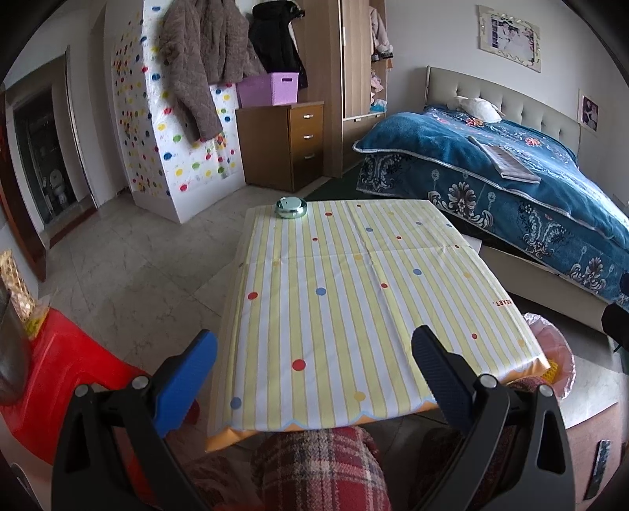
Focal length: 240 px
How far does the camera sit from pixel 253,131?
(A) 0.19 m (B) 1.37 m (C) 0.71 m (D) 0.37 m
B

How far does the camera sit from pixel 314,83?
(A) 2.61 m (B) 1.31 m
B

How far does the camera sit from pixel 394,440?
(A) 1.08 m (B) 2.36 m (C) 5.15 m (D) 0.49 m
D

How far does the camera sit from pixel 401,273?
(A) 0.16 m (B) 0.36 m (C) 0.24 m
B

How far does the camera sit from pixel 195,435?
(A) 0.53 m (B) 0.28 m
A

How far does the camera sit from pixel 335,471?
(A) 0.17 m (B) 0.08 m
A

Depth of pixel 222,274 from the viewer?
(A) 1.00 m (B) 1.80 m
A

Now find how far pixel 195,435 is from pixel 401,273.
(A) 0.71 m (B) 0.38 m
A

